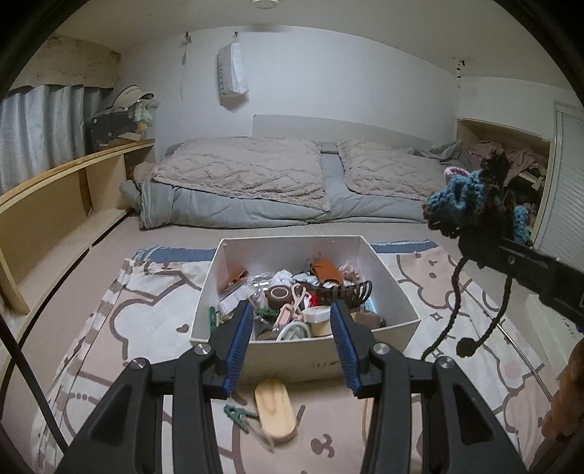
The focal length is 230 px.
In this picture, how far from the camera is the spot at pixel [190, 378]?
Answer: 6.0 cm.
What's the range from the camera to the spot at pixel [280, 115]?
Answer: About 101.0 cm.
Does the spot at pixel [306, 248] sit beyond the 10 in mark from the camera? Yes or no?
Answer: Yes
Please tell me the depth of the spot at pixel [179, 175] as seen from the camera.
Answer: I'd say 70.8 cm.
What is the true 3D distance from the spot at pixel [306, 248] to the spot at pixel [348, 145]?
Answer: Looks like 78.7 cm.
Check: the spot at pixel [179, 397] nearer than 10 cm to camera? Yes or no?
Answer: Yes
